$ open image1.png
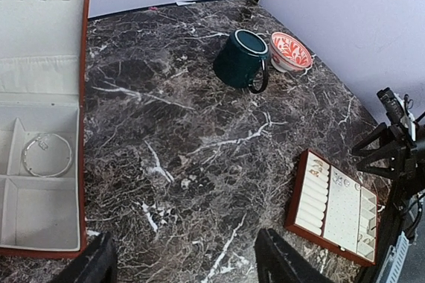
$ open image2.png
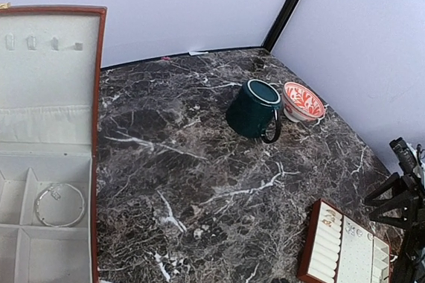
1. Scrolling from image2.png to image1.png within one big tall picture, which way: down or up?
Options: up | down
down
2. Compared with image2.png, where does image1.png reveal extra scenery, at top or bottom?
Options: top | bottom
bottom
